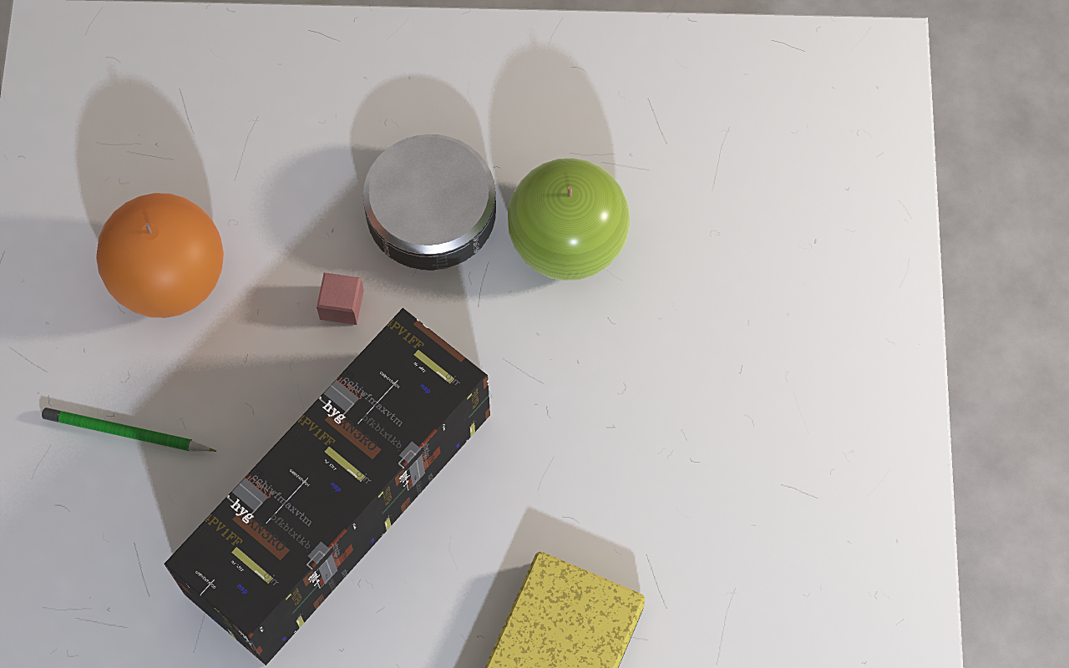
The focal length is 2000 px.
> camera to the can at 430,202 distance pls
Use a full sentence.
In this image, the depth of the can at 430,202 is roughly 1.28 m.
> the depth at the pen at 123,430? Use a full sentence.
Judging by eye, the pen at 123,430 is 1.25 m from the camera.
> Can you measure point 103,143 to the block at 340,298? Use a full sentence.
The segment joining point 103,143 and the block at 340,298 has a length of 0.21 m.
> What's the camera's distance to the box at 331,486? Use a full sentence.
From where the picture was taken, the box at 331,486 is about 1.17 m away.
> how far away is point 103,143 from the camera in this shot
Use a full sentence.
Seen from the camera, point 103,143 lies at a depth of 1.33 m.
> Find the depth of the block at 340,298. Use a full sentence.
Measured from the camera, the block at 340,298 is 1.27 m away.
